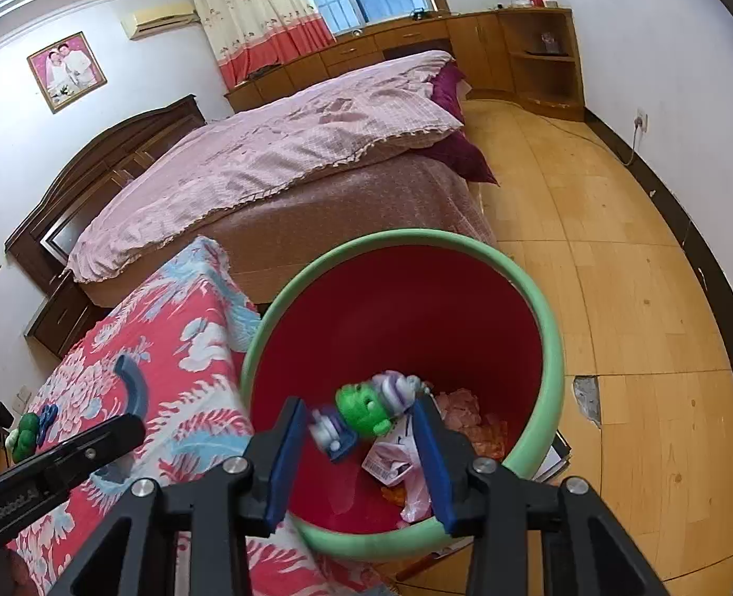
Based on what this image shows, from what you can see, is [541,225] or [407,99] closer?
[407,99]

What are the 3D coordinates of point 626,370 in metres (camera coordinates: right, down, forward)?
(0.623, 0.157, 0.571)

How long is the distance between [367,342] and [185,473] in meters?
0.223

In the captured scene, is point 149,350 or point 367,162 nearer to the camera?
point 149,350

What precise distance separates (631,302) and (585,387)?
1.072ft

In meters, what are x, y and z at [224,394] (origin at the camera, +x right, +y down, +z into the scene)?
(-0.091, 0.061, 0.185)

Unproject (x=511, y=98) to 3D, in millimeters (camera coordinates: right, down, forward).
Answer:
(1140, -1597, 2000)

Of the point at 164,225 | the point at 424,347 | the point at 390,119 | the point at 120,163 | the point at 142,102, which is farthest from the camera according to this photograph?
the point at 142,102

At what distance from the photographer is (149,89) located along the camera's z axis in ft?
6.117

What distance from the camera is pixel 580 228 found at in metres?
0.928

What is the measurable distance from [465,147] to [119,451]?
26.60 inches

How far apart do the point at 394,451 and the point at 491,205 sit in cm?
106.7

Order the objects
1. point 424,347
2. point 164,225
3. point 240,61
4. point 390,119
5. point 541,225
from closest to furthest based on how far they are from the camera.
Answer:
point 424,347 → point 390,119 → point 164,225 → point 541,225 → point 240,61

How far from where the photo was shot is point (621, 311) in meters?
0.674

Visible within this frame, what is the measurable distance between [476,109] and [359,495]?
8.315 feet

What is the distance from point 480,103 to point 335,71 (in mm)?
1286

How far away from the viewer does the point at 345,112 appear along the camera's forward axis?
65.0 centimetres

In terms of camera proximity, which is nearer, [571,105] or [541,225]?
[541,225]

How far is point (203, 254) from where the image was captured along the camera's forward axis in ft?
1.190

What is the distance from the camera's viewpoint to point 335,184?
62.5 cm

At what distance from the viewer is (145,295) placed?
35.0 centimetres

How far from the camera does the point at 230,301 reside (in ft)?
1.112

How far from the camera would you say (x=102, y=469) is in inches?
3.89
